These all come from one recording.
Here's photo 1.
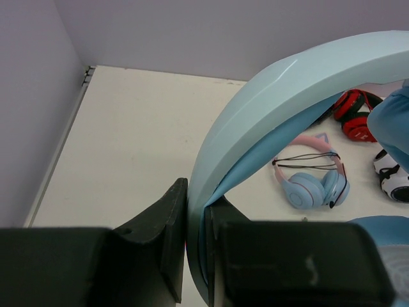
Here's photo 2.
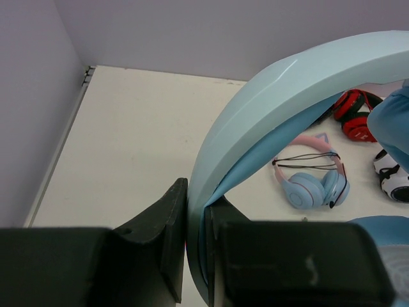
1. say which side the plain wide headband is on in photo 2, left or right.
right
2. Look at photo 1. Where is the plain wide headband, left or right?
right
